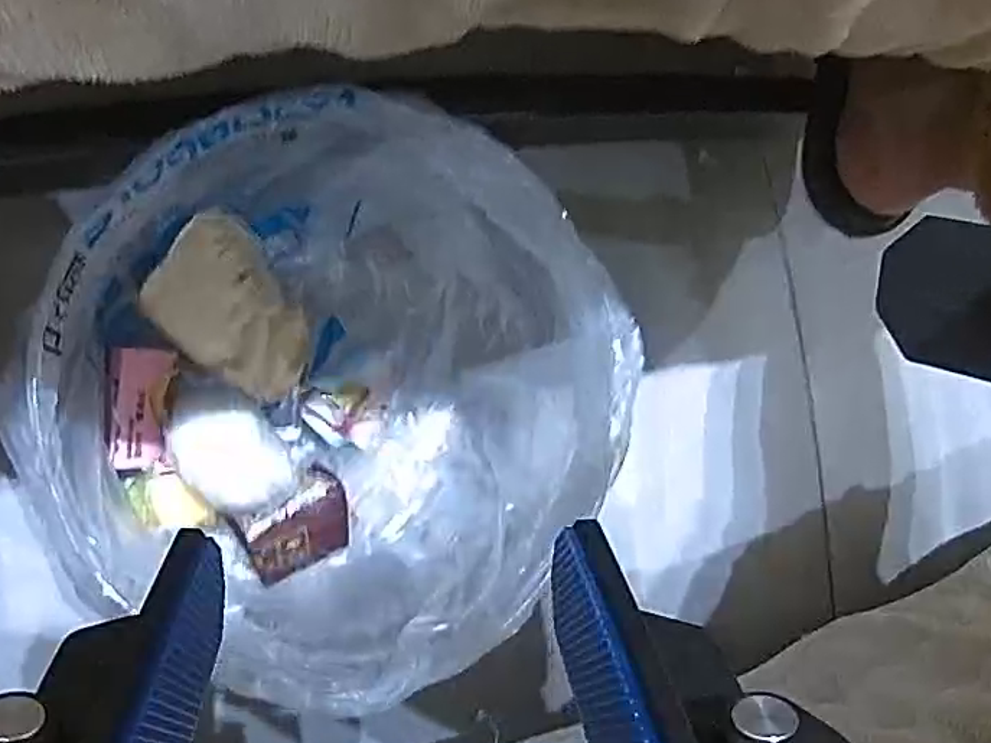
(1) If pixel rows were numbered from the bottom of the photo upward, which of the crumpled tan paper wad or the dark red wrapper at (x=297, y=534) would sit on a higher-numbered row?
A) the crumpled tan paper wad
B) the dark red wrapper
Solution: A
(2) Laying a cloth over one half of the frame, left or right, which half leaves the crumpled tan paper wad covered?
A) right
B) left
Solution: B
(3) If we want the pink wrapper at (x=139, y=404) and the dark red wrapper at (x=297, y=534) less likely to touch, which way should the dark red wrapper at (x=297, y=534) be nudged sideways in the picture, right or left?
A) right
B) left
Solution: A
(4) Relative to the crumpled tan paper wad, is the camera's pointing error a leftward one?
A) no
B) yes
Solution: A
(5) Which border of the image, right or left, is nearer to the pink wrapper at (x=139, y=404)?
A) left
B) right
Solution: A
